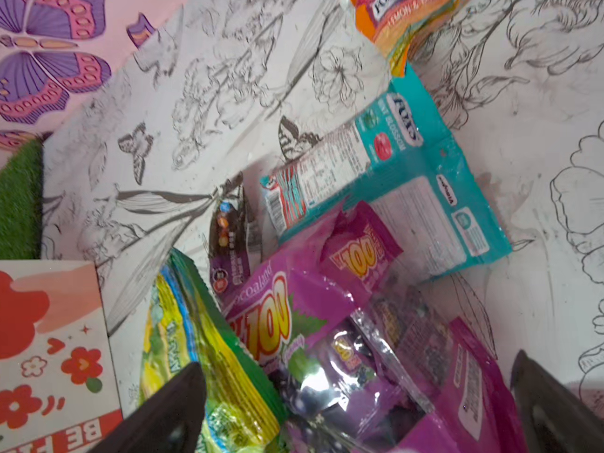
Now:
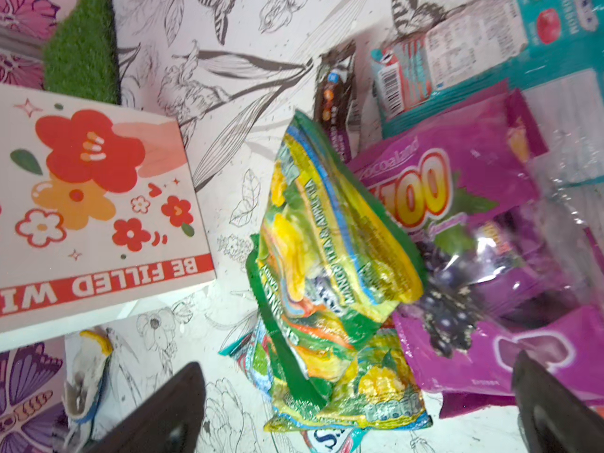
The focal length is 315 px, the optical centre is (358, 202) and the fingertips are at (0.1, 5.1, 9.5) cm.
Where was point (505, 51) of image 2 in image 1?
[355, 170]
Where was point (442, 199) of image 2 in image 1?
[286, 322]
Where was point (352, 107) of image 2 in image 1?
[250, 229]
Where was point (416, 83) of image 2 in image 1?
[293, 203]
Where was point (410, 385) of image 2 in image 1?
out of view
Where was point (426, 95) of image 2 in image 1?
[302, 213]
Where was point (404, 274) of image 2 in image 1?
[254, 413]
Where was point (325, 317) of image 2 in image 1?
out of view
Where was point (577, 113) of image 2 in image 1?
[421, 213]
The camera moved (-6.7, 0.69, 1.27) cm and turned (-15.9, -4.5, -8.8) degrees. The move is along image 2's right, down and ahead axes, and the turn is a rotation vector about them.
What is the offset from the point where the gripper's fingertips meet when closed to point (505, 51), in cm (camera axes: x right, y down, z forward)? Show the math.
Match in image 1: (355, 170)
Lens distortion: small
With the camera's turn undone = (355, 170) rotated by (15.9, 4.5, 8.8) degrees = (393, 79)
Parallax in x = 393 − 505 = -112 px
Pixels from centre = 393 − 358 = 35 px
Depth = (focal length × move right − pixels from centre × move ahead) / parallax = (315 × (-6.7) − 35 × 1.27) / (-112) = (-2110.5 − 44.45) / (-112) = -2154.95 / (-112) = 19.2 cm
Right of the camera ≈ 9.0 cm
Down from the camera ≈ -8.6 cm
From the fingertips = (right, down, depth) − fingertips = (9.0, -8.6, 19.2) − (0.1, 5.1, 9.5) = (8.9, -13.7, 9.7) cm
Would the fingertips close on that exact spot? no
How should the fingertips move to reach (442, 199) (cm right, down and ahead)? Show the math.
Match in image 1: (286, 322)
Lens distortion: small
With the camera's turn undone = (286, 322) rotated by (15.9, 4.5, 8.8) degrees = (305, 219)
Parallax in x = 305 − 442 = -137 px
Pixels from centre = 305 − 358 = -53 px
Depth = (focal length × move right − pixels from centre × move ahead) / parallax = (315 × (-6.7) − (-53) × 1.27) / (-137) = (-2110.5 − (-67.31)) / (-137) = -2043.19 / (-137) = 14.9 cm
Right of the camera = (x − centre x) × depth / focal length = (442 − 358) × 14.9 / 315 = 4.0 cm
Down from the camera = (y − centre y) × depth / focal length = (199 − 202) × 14.9 / 315 = -0.1 cm
From the fingertips = (right, down, depth) − fingertips = (4.0, -0.1, 14.9) − (0.1, 5.1, 9.5) = (3.9, -5.2, 5.4) cm
Would the fingertips close on that exact spot? no
